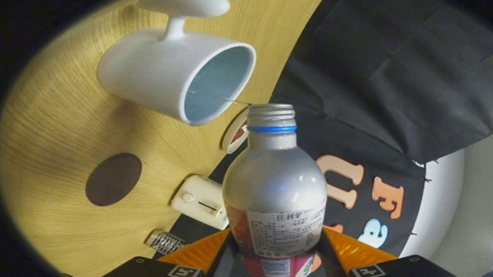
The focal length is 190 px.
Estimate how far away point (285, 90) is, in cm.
95.4
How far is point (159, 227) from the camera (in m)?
0.486
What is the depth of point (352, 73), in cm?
73.6
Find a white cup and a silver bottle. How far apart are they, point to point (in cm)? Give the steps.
White cup: at (168, 65), depth ≈ 7.7 cm
Silver bottle: at (273, 184), depth ≈ 9.6 cm
Difference across the image ≈ 8.8 cm
Depth difference = 9.6 − 7.7 = 1.9 cm
Total distance = √(difference across the image² + depth difference²) = √(8.8² + 1.9²) = 9.0 cm
